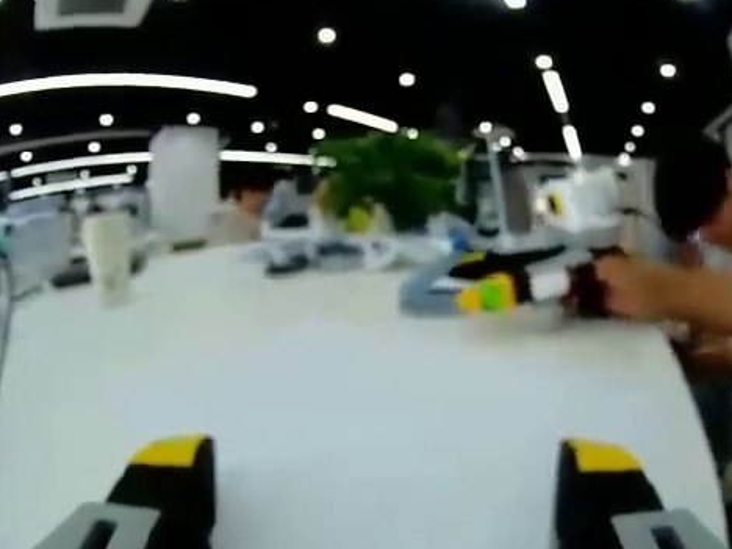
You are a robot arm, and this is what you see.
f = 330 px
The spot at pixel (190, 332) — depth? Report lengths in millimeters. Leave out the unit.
292
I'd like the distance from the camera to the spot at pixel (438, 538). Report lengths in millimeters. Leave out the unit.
85
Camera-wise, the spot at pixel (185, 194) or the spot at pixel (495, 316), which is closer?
spot at pixel (495, 316)
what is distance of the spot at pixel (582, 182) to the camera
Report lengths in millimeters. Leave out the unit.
256
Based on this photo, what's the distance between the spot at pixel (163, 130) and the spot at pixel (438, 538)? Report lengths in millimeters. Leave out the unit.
6200
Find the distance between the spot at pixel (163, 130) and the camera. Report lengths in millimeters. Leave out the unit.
4522
